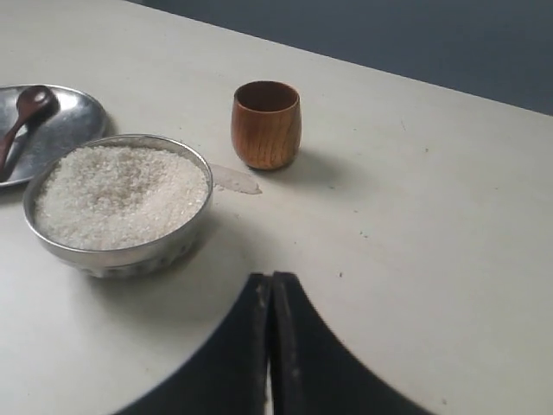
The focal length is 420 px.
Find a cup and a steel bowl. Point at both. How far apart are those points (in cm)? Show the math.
Cup: pixel (265, 134), depth: about 41.5 cm
Steel bowl: pixel (144, 258), depth: about 30.2 cm
Offset across the image: about 13.2 cm
Depth offset = 41.5 - 30.2 = 11.3 cm
Total distance = sqrt(offset across the image^2 + depth offset^2) = sqrt(13.2^2 + 11.3^2) = 17.4 cm
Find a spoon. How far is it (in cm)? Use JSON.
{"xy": [35, 98], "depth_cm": 51.9}
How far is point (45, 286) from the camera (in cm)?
33.9
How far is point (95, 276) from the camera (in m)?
0.314
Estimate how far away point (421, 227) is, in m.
0.412
